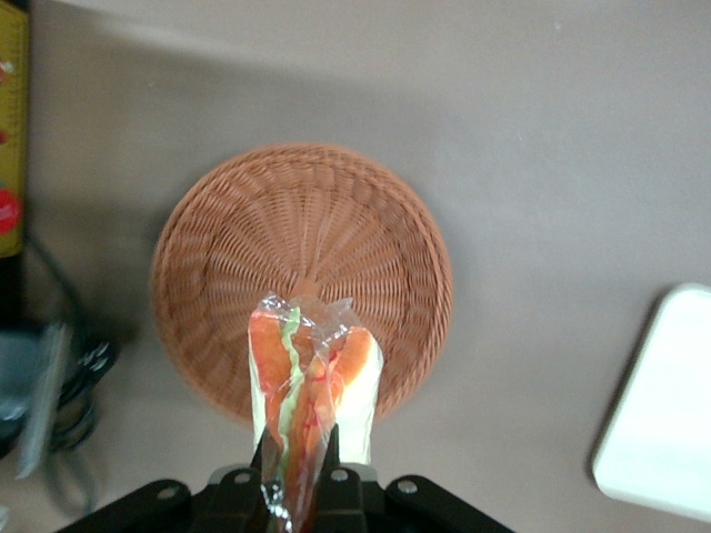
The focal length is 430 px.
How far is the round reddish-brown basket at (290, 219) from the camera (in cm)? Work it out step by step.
Actual size ≈ 28.3 cm
Opposite edges: (152, 288), (450, 275)
Apparent size = √((450 − 152)² + (288 − 275)²) = 298 px
Distance from the camera = focal length × actual size / apparent size = 430 × 28.3 / 298 = 40.8 cm
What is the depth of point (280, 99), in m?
0.430
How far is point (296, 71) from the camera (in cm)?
42.6
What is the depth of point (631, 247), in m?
0.467
